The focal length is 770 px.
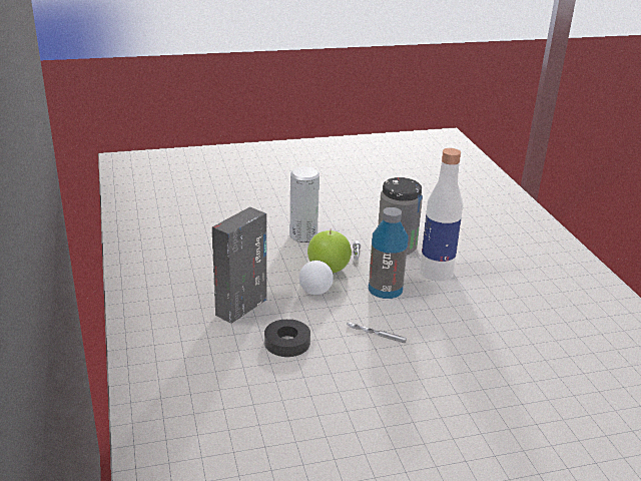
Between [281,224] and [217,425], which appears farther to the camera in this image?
[281,224]

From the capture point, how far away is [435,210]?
128.4cm

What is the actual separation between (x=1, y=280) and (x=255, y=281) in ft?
1.435

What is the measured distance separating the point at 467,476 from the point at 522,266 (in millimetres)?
535

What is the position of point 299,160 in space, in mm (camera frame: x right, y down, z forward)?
(-47, -182, 1764)

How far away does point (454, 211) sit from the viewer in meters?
1.279

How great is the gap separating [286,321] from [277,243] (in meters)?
0.273

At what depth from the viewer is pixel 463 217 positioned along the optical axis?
1550 mm

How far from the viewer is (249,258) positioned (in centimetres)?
119.9

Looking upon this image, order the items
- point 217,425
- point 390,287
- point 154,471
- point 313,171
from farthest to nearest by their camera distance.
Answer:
point 313,171 → point 390,287 → point 217,425 → point 154,471

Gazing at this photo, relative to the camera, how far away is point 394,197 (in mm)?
1356

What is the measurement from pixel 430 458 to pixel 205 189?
83.5cm

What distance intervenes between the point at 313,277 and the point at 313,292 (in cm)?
2.8

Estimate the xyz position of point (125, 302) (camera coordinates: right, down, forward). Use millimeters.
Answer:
(-317, 100, 1259)

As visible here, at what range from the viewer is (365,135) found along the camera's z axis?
1907mm

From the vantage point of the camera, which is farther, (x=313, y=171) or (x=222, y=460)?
(x=313, y=171)

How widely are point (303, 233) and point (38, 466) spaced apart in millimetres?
618

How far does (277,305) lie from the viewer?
126.6 cm

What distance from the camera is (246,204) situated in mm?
1568

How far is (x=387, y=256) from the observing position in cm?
125.1

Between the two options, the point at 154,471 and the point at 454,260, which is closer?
the point at 154,471

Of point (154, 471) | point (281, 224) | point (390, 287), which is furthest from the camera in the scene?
point (281, 224)

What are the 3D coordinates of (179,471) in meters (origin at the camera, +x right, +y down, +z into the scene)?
(-0.173, 0.284, 0.951)
